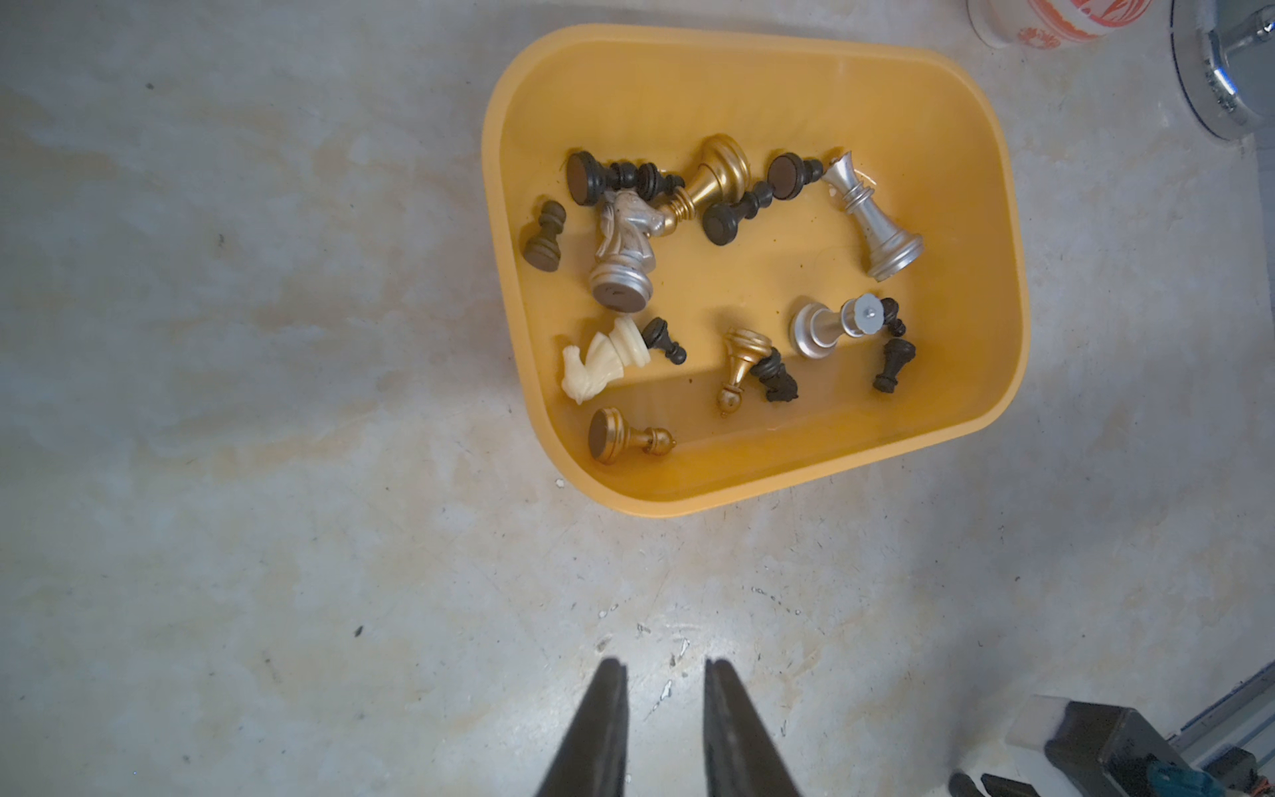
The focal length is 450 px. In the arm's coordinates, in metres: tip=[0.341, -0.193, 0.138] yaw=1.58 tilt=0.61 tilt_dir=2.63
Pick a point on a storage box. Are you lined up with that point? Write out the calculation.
Storage box: at (760, 89)
Where the gripper would land if lowered vertically: (561, 542)
Error right in the picture ≈ 0.075 m
Error up in the picture ≈ 0.188 m
Picture right, in the arm's axes = (cos(yaw), sin(yaw)) = (cos(1.58), sin(1.58)) = (-0.009, 1.000)
Picture up, in the arm's axes = (-sin(yaw), cos(yaw)) = (-1.000, -0.009)
Move = error right × picture right + error up × picture up = 0.075 × (-0.009, 1.000) + 0.188 × (-1.000, -0.009) = (-0.189, 0.073) m
New position = tip + move = (0.341, -0.193) + (-0.189, 0.073) = (0.152, -0.120) m
Length of the move = √((-0.189)² + 0.073²) = 0.203 m
Lined up (within 0.02 m)? 0.203 ≥ 0.02, so no
